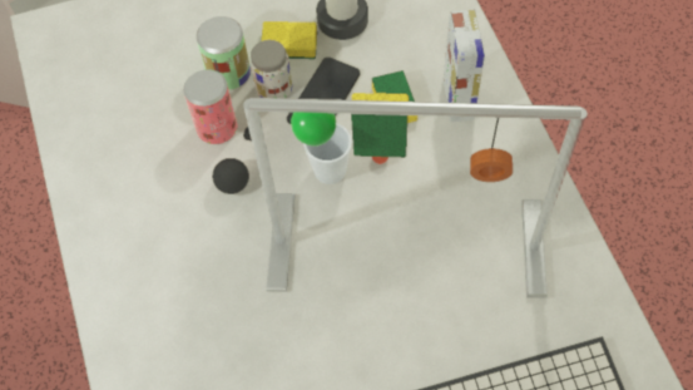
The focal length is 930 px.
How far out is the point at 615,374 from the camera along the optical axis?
1.291 metres

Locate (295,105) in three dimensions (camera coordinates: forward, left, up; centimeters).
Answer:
(107.1, 5.9, 10.3)

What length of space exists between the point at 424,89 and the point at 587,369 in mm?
533

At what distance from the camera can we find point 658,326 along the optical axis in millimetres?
2299

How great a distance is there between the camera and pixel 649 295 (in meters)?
2.339

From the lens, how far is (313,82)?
5.072 ft

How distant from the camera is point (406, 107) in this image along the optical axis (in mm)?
1065

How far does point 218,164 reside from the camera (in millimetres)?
1428

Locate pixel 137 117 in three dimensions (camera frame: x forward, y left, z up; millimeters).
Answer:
(1534, 341, 127)

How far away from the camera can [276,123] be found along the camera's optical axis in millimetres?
1520

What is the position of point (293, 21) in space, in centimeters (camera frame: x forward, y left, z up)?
(158.0, 9.0, 29.5)

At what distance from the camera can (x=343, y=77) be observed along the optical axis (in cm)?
154.9

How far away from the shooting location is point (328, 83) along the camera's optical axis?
154.4cm
